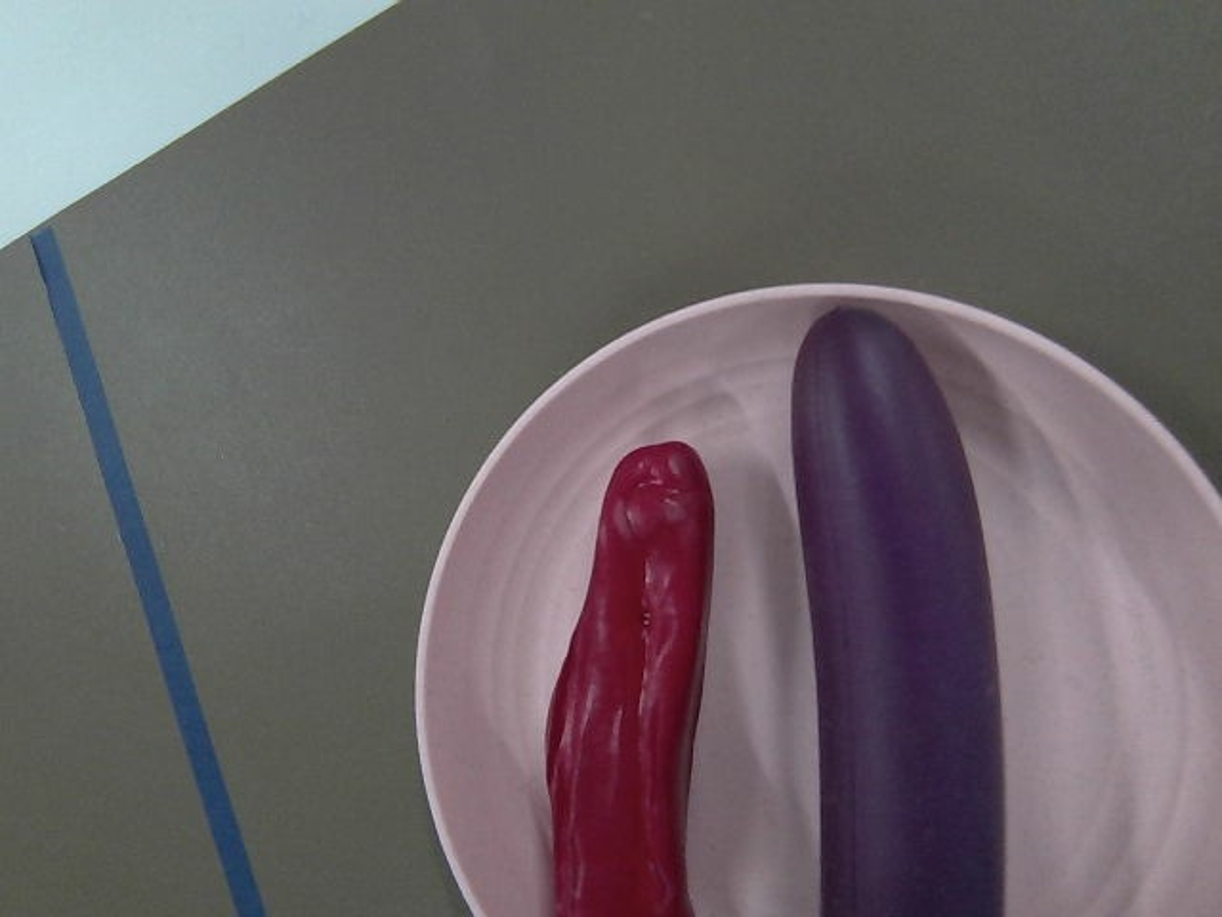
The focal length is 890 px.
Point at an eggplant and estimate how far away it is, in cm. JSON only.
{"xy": [888, 516], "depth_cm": 18.6}
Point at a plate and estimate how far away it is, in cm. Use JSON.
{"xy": [1100, 514], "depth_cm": 20.5}
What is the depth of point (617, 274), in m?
0.250
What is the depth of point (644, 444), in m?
0.234
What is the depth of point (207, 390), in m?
0.287
